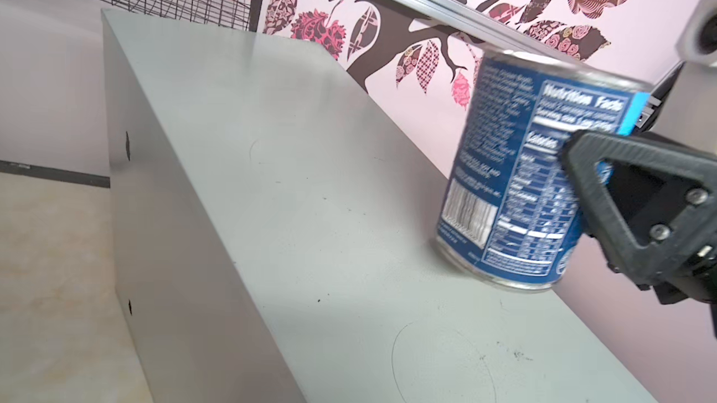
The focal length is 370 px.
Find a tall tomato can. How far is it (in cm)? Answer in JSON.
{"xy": [509, 224], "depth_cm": 20.2}
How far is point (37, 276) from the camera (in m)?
0.472
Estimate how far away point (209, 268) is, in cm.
21.1
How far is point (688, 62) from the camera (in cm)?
21.4
